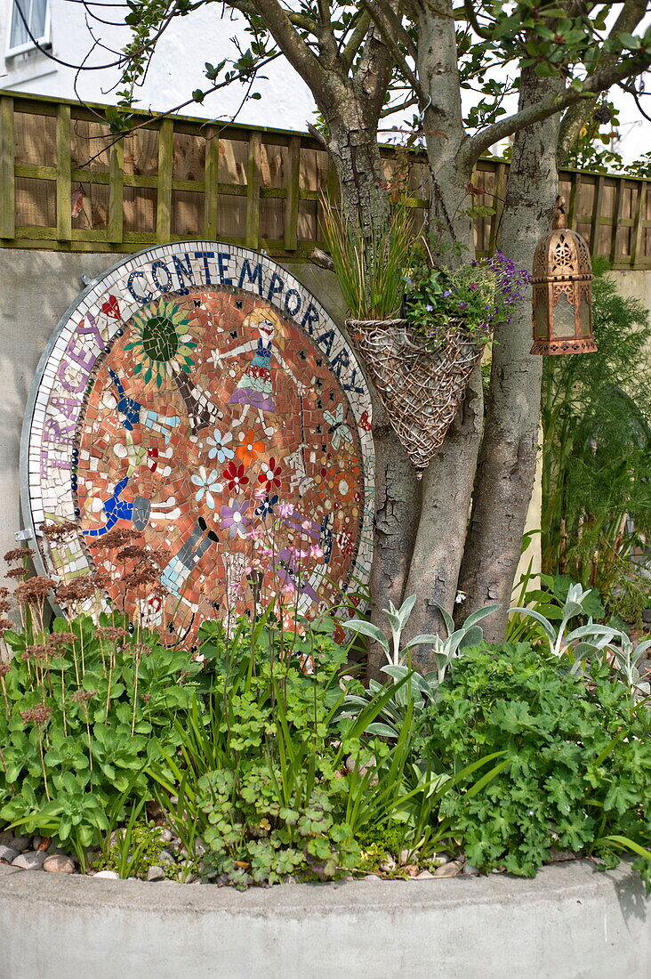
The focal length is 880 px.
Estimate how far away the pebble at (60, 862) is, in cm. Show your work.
Edge pixels: (43, 862), (75, 865)
Physical size ≈ 9.4 cm
Size in the image = √((75 - 43)² + (865 - 862)²) = 32 px
Depth = focal length × physical size / size in the image = 880 × 9.4 / 32 = 258.5 cm
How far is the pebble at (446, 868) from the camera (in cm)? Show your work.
Edge pixels: (433, 874), (463, 865)
Physical size ≈ 9.3 cm
Size in the image = √((463 - 433)² + (874 - 865)²) = 31 px
Depth = focal length × physical size / size in the image = 880 × 9.3 / 31 = 264.0 cm
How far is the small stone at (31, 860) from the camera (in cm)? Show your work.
Edge pixels: (12, 860), (45, 860)
Physical size ≈ 9.6 cm
Size in the image = 45 - 12 = 33 px
Depth = focal length × physical size / size in the image = 880 × 9.6 / 33 = 256.0 cm
